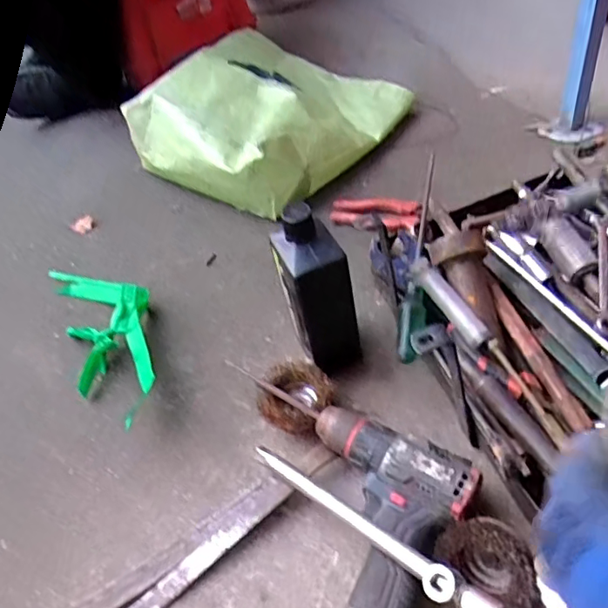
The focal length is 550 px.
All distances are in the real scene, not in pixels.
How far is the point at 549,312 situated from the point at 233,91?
53.1 cm

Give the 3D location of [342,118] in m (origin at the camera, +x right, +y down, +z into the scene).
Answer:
(0.059, -0.282, 0.827)

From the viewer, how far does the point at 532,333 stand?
0.499 metres

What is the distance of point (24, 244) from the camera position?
79.0 cm

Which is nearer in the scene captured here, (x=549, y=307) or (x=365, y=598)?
(x=365, y=598)

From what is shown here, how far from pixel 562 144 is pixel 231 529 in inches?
25.90

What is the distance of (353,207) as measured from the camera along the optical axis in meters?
0.739

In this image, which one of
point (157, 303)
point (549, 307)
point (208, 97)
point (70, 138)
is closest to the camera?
point (549, 307)

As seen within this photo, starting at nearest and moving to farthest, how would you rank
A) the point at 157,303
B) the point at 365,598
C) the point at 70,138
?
the point at 365,598
the point at 157,303
the point at 70,138

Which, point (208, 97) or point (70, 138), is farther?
point (70, 138)

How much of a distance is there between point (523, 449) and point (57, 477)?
1.426ft

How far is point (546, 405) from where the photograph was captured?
456 millimetres

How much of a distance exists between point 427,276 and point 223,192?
1.153 ft

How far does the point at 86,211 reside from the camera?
817 mm

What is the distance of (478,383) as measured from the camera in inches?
18.52

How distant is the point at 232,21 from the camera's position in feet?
3.266

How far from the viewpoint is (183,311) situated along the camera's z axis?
2.217 feet

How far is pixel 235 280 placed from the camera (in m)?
0.695

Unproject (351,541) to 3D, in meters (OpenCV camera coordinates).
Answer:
(0.041, 0.204, 0.470)

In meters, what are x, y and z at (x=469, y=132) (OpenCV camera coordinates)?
(0.243, -0.252, 0.803)

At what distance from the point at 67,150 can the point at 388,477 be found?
781 mm

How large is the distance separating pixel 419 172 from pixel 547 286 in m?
0.334
